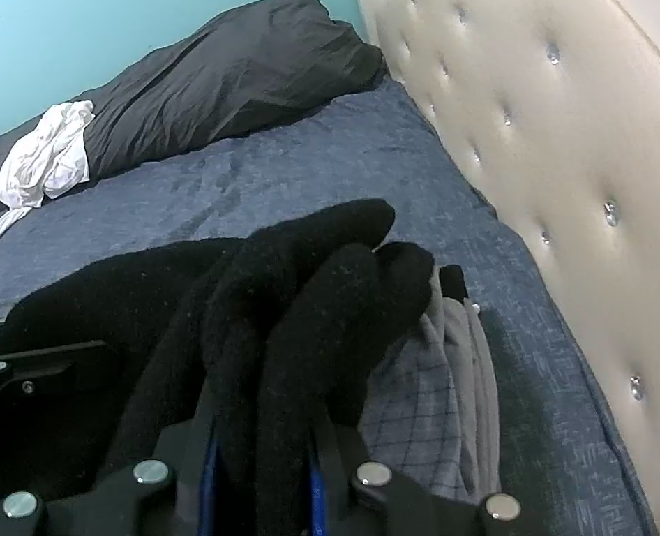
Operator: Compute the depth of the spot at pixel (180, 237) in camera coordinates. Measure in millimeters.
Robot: Around 701 millimeters.
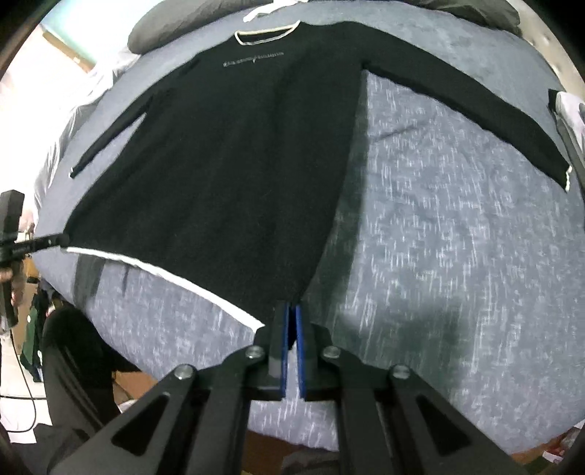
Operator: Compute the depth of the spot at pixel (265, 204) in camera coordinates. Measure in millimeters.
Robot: Around 211 millimeters.
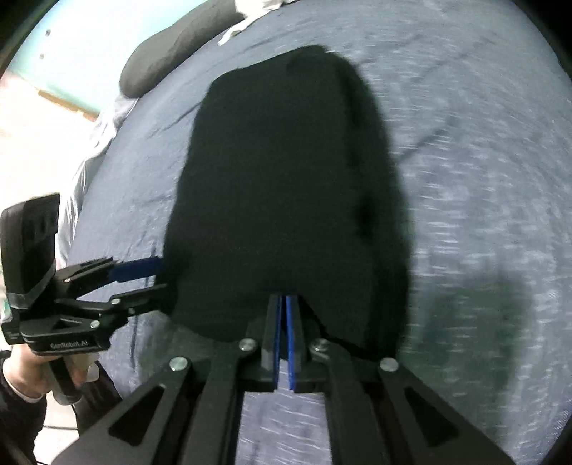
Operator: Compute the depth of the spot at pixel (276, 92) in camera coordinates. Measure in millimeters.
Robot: Around 178 millimeters.
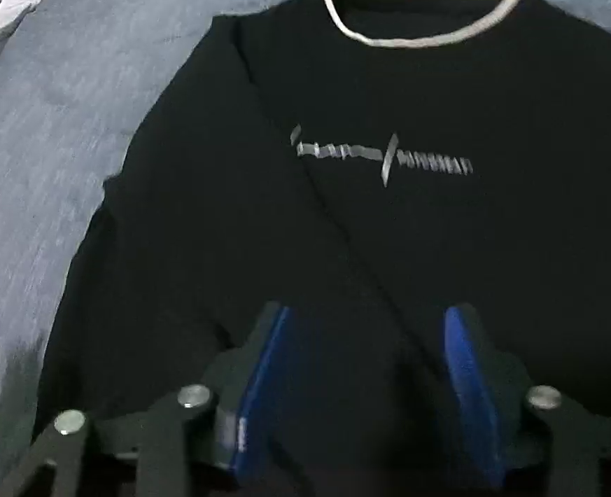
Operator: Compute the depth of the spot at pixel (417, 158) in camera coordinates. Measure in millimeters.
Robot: Around 254 millimeters.
